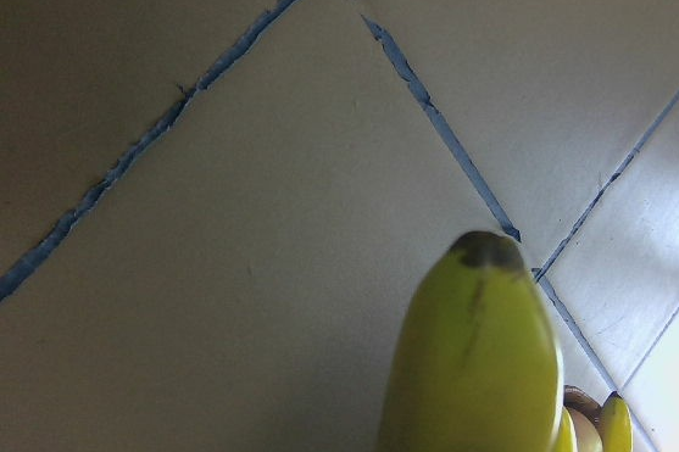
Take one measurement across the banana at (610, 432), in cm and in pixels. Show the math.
Actual span: about 3.8 cm
Endpoints: (598, 432), (631, 433)
Apparent span = sqrt((631 - 598)^2 + (433 - 432)^2) = 33 px
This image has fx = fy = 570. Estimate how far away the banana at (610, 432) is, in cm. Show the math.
Depth = focal length * actual span / apparent span = 570 * 3.8 / 33 = 65.6 cm
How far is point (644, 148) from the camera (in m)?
0.622
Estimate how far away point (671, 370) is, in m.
0.966
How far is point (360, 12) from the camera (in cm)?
33.9
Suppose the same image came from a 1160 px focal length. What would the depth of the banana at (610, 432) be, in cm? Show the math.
Depth = focal length * actual span / apparent span = 1160 * 3.8 / 33 = 133.6 cm
